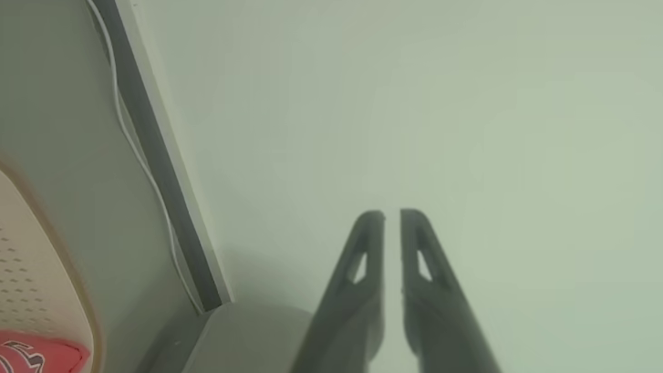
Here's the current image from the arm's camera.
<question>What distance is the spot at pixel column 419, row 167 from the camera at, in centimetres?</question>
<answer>78.3 centimetres</answer>
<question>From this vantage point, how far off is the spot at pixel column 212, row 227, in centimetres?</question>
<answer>95.3 centimetres</answer>
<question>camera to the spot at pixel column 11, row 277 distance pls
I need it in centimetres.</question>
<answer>49.7 centimetres</answer>
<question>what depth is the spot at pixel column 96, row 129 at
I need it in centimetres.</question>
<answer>75.7 centimetres</answer>
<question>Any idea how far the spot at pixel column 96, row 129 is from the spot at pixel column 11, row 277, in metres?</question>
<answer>0.320 metres</answer>
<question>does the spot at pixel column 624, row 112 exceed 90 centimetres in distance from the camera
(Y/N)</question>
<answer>N</answer>
